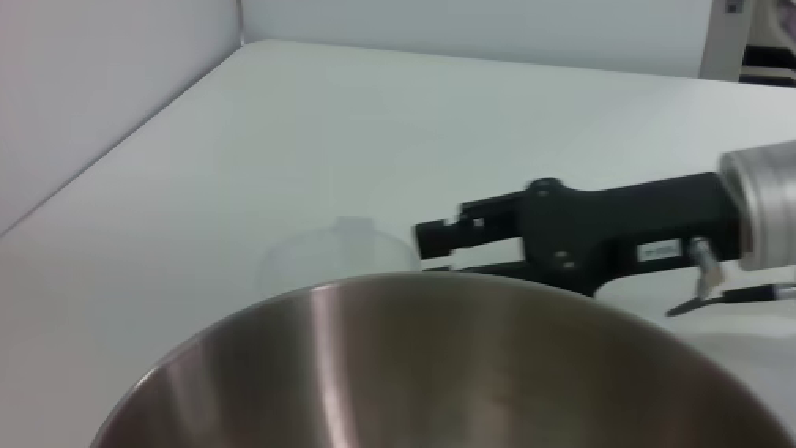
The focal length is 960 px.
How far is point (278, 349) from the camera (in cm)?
38.4
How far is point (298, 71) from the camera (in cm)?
81.4
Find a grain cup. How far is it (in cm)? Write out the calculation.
Location: (334, 256)
Edge pixels: (261, 264), (400, 239)
Apparent span = √((400 − 261)² + (264 − 239)²) = 141 px
Physical span ≈ 8.6 cm
Distance = focal length × physical span / apparent span = 960 × 8.6 / 141 = 58.6 cm
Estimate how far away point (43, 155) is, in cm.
62.1
